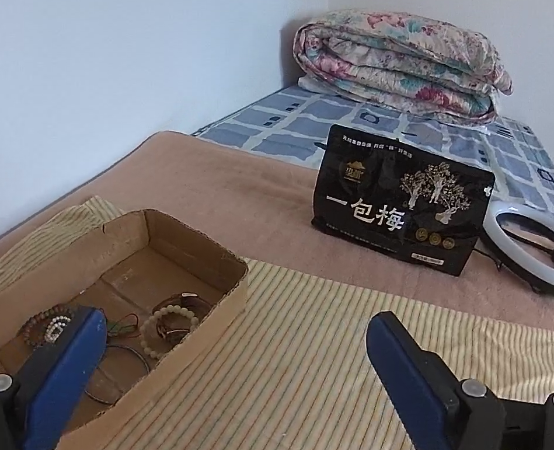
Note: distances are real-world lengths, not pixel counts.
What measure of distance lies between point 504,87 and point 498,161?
291 mm

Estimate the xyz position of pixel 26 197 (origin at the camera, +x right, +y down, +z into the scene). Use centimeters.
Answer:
(-39.5, -4.1, 46.9)

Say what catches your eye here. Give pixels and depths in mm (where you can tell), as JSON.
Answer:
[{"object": "box", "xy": [136, 240], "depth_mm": 422}, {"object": "white ring light", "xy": [536, 254]}, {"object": "black bag", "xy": [399, 202], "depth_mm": 458}]

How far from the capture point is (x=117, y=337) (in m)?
0.327

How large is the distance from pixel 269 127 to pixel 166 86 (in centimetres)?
29.1

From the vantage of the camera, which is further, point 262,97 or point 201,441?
point 262,97

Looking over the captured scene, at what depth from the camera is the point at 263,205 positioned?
1.823ft

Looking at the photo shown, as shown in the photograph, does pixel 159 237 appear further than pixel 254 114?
No

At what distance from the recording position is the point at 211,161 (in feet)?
2.153

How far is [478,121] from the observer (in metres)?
1.021

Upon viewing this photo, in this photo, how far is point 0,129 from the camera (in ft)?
1.268

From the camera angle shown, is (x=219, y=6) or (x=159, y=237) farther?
(x=219, y=6)

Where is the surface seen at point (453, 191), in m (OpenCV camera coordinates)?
(0.231, -0.041, 0.426)

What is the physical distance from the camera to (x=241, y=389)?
1.004 feet

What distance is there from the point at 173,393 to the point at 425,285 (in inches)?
13.07

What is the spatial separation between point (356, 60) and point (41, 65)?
948mm

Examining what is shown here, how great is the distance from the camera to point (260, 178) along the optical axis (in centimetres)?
62.1

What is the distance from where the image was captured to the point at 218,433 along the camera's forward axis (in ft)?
0.876
